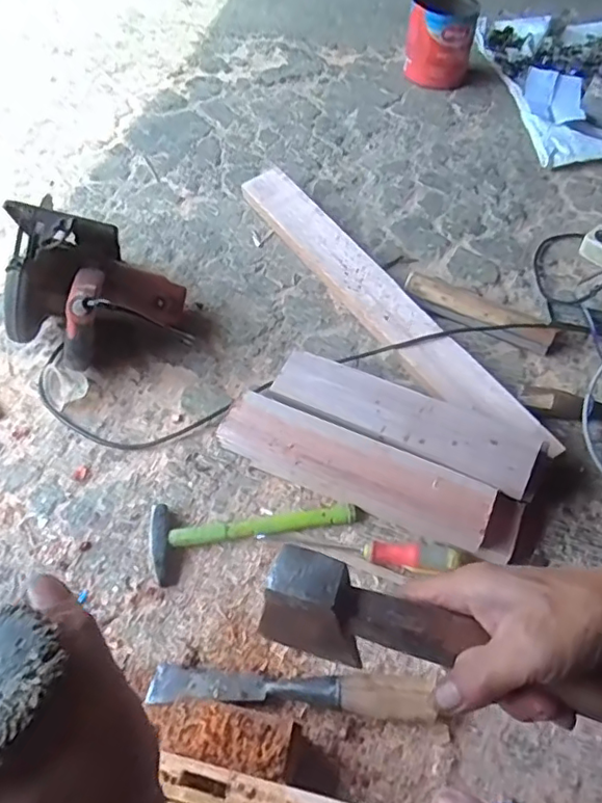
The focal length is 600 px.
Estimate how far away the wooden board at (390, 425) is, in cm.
73.0
